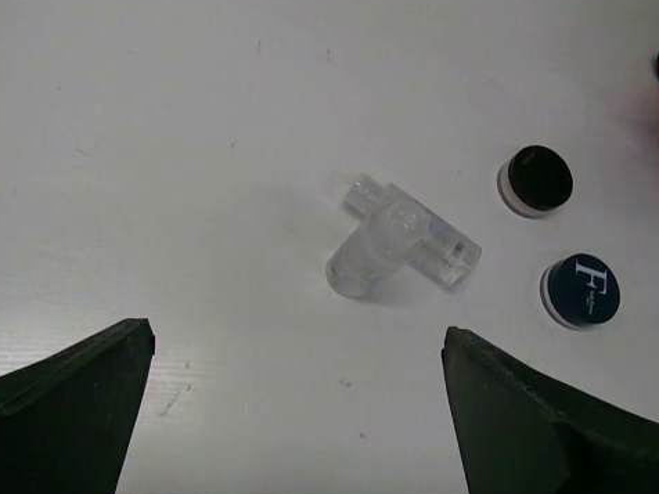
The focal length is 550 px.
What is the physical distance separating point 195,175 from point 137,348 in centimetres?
30.5

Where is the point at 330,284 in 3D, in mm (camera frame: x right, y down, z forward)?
(0, 29, 424)

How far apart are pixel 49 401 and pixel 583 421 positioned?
8.7cm

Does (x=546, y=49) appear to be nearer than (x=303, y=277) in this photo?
No

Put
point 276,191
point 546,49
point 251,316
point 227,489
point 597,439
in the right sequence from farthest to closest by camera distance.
point 546,49 > point 276,191 > point 251,316 > point 227,489 > point 597,439

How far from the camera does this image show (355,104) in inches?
19.34

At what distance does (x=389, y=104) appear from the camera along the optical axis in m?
0.502

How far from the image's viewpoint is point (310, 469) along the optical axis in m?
0.378

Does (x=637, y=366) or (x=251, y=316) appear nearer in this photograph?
(x=251, y=316)

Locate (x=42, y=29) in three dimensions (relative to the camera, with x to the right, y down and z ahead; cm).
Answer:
(-22.8, -17.3, 43.2)

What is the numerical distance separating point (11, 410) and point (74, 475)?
27mm

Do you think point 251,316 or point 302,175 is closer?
point 251,316

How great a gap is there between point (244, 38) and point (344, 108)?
10.7cm

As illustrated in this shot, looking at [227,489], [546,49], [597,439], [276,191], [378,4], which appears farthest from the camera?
[546,49]

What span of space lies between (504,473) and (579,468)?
30 mm

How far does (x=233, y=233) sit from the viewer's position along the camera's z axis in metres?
0.419

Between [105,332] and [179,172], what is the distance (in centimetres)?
31.3

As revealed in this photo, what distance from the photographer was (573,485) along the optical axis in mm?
78

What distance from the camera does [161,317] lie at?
0.383 meters

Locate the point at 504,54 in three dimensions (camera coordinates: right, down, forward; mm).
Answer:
(178, -195, 565)

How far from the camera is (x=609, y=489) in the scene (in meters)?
0.069

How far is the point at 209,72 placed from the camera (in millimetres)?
461

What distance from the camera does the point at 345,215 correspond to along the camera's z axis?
0.452m
